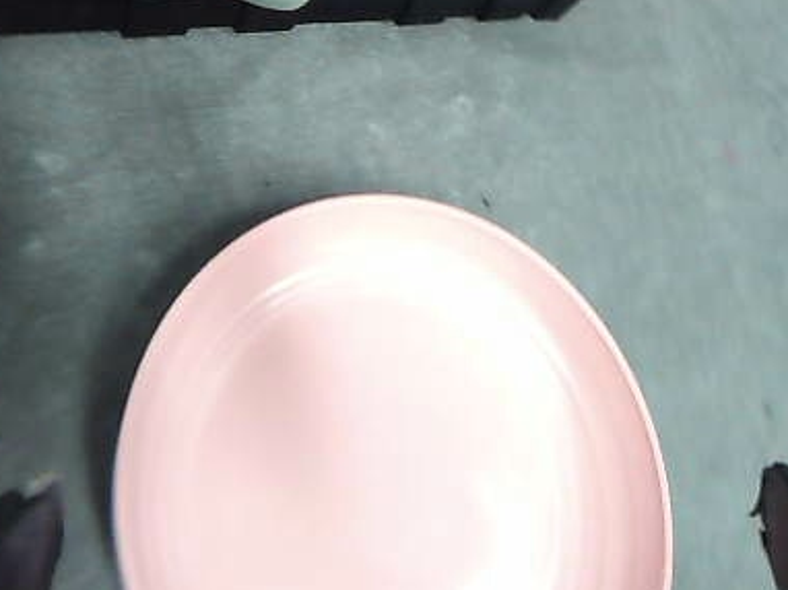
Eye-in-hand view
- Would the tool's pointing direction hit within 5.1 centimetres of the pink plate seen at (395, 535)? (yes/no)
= no
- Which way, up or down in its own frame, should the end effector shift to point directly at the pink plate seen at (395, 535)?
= down
